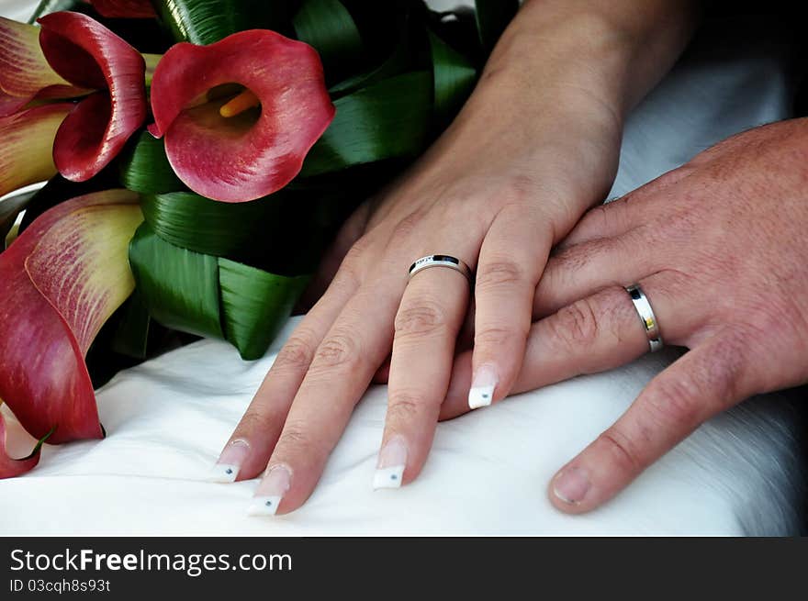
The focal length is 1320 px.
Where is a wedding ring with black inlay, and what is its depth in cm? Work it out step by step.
Position in the image: (646, 317)
Edge pixels: (634, 284), (659, 350)
Size in the image = √((659 − 634)² + (350 − 284)²) = 71 px
Real size ≈ 2.0 cm
Distance from the camera = focal length × real size / size in the image = 1320 × 2.0 / 71 = 37.2 cm
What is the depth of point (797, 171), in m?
0.383
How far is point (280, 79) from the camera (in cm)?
37.2
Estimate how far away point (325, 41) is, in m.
0.432
